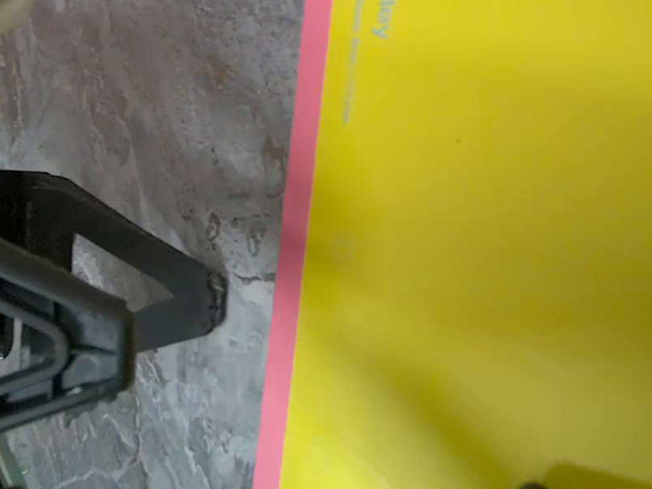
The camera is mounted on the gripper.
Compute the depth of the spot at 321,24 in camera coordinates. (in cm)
14.0 centimetres
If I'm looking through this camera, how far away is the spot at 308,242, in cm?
14.4 centimetres
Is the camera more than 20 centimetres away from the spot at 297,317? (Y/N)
N
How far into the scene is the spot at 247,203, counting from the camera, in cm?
16.1 centimetres
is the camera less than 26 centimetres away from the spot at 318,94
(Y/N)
Y
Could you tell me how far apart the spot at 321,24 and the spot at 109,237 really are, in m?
0.085 metres
